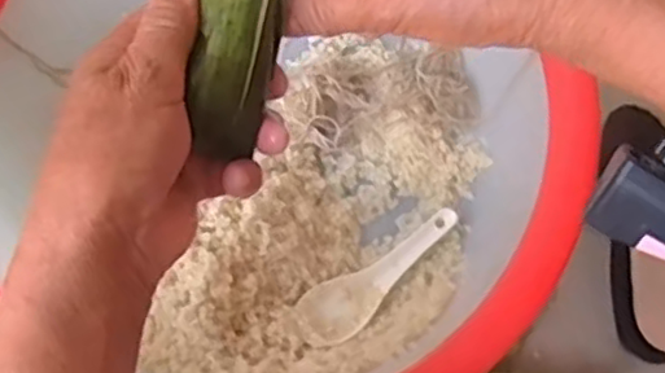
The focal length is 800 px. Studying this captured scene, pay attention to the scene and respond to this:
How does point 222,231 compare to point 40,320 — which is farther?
point 222,231

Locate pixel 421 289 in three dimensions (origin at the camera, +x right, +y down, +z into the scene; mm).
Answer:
(55, 64, 497)

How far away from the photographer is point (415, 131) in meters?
0.530

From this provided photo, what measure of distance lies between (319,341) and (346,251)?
0.065m

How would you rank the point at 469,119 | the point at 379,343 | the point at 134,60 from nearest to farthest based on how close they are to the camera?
the point at 134,60 → the point at 379,343 → the point at 469,119

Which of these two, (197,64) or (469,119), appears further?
(469,119)

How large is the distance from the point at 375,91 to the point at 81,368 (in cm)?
33.3

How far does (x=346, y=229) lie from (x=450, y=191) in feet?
0.241

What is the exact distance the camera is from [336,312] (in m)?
0.492

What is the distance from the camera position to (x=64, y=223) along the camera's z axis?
0.265m

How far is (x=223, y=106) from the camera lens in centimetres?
31.3

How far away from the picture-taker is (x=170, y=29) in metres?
0.304

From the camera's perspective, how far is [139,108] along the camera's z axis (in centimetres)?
28.0

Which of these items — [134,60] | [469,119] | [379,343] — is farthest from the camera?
[469,119]

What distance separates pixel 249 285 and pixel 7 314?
0.223 metres

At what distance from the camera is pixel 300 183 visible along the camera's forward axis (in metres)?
0.524

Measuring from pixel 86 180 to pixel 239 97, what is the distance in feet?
0.242

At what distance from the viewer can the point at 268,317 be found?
1.556 feet

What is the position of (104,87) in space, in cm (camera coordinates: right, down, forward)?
(-8.1, -3.5, 28.3)

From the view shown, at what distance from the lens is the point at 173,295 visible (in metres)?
0.459

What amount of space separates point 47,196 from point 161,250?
1.82 inches

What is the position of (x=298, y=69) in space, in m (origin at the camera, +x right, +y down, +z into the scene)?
(-0.023, -0.080, 0.542)

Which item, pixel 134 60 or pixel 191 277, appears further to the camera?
pixel 191 277
